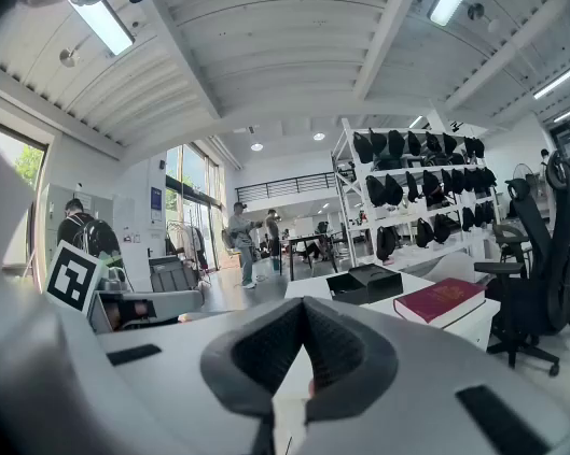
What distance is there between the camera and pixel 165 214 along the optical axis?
306.4 centimetres

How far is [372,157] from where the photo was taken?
3.870ft

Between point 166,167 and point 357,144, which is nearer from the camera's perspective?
point 357,144

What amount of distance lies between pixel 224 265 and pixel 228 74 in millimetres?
5207

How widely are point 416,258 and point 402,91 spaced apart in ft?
7.969

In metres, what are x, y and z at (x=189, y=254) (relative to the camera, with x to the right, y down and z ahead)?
(-2.190, 0.625, 3.481)

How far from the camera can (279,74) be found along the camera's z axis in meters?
1.449

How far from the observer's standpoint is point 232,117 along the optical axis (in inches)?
70.09

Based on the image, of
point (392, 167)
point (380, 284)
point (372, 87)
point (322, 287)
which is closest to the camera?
point (380, 284)

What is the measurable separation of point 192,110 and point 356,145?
209.6 centimetres

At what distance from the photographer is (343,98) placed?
1.705 meters

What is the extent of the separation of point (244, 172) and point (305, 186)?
2.221 metres

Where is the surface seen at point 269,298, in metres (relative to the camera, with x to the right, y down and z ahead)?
(-0.211, 0.947, 2.094)

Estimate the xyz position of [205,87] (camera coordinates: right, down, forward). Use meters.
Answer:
(-0.914, -1.503, 1.351)

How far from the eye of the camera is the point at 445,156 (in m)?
1.230

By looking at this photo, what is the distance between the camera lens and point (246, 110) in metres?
1.766

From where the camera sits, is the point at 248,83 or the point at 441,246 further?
the point at 248,83

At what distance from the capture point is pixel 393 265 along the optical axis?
1141 mm

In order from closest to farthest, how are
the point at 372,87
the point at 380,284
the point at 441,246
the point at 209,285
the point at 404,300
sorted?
1. the point at 404,300
2. the point at 380,284
3. the point at 441,246
4. the point at 372,87
5. the point at 209,285

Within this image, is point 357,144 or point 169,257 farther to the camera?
point 169,257

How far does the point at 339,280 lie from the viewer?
0.727 meters

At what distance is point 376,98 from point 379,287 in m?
2.533

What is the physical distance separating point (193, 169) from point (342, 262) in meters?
5.120
